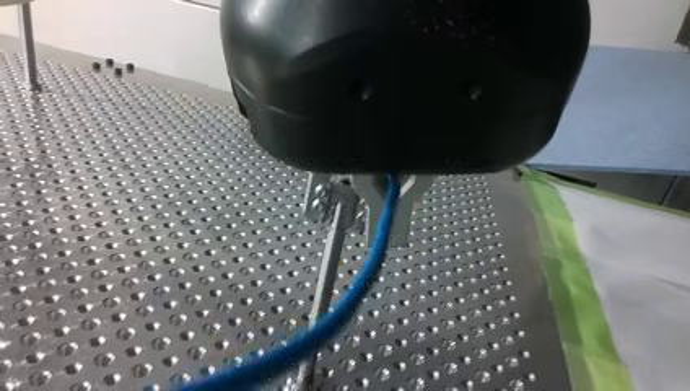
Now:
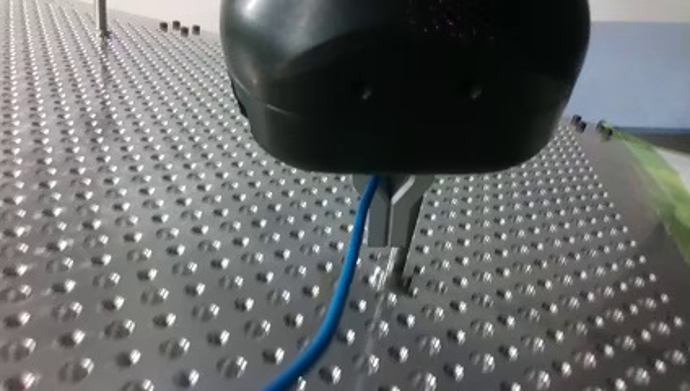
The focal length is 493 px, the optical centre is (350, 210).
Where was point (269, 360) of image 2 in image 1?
out of view
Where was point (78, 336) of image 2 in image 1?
out of view
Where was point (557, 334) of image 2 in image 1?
out of view
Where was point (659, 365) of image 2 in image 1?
out of view
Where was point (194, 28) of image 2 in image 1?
[128, 66]
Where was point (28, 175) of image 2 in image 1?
out of view
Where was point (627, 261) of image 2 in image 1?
[507, 337]
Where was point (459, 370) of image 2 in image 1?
out of view
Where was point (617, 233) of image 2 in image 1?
[504, 304]
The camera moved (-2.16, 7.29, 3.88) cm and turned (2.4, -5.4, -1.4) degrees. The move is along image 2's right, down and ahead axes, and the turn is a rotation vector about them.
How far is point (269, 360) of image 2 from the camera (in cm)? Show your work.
In image 1: out of view, so can't triangulate
Estimated depth ≈ 16.3 cm
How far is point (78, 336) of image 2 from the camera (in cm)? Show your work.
In image 1: out of view, so can't triangulate
Estimated depth ≈ 15.7 cm
